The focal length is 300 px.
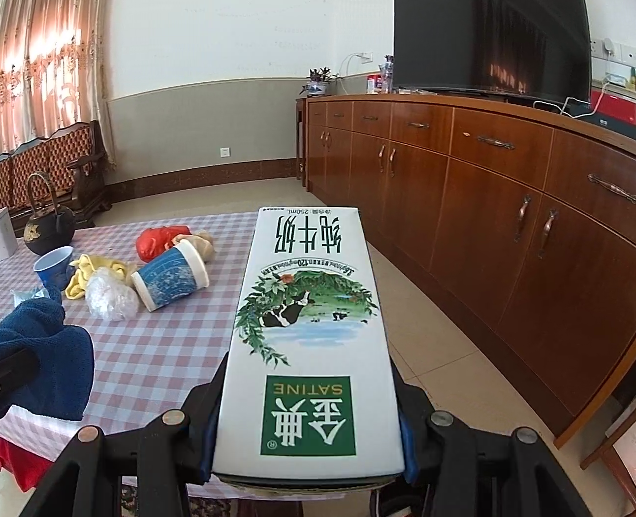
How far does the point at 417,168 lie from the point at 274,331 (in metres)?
1.133

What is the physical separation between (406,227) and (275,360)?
3.992ft

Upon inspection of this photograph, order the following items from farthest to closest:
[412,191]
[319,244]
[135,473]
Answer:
[412,191] > [319,244] > [135,473]

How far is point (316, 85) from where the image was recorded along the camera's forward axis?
7.506 ft

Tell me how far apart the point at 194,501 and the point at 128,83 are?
9.599 feet

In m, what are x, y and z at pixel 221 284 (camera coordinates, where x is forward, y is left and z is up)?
(0.393, 0.130, -0.035)

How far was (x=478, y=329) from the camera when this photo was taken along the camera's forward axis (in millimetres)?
890

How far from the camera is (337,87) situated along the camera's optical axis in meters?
2.322

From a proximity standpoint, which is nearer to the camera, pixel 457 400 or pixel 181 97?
pixel 457 400

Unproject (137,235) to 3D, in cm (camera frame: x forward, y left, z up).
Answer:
(56.1, 38.2, 5.5)

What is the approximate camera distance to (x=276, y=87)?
2.405 meters

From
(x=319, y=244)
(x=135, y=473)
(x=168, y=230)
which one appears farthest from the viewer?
(x=168, y=230)

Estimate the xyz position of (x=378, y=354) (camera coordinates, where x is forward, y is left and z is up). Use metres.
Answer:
(0.093, -0.020, -0.031)

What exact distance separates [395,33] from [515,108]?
1.179 meters

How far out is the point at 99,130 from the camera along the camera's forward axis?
6.499 feet

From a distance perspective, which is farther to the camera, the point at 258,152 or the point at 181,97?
the point at 258,152

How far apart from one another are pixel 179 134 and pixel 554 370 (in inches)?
115.02

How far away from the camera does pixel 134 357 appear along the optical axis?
10.44 inches

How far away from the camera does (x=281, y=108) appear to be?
252.0 cm

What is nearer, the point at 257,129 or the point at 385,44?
the point at 385,44

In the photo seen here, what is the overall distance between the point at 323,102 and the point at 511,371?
1.847 metres

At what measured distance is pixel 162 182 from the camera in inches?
97.60

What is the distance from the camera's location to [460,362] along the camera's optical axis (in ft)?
2.791
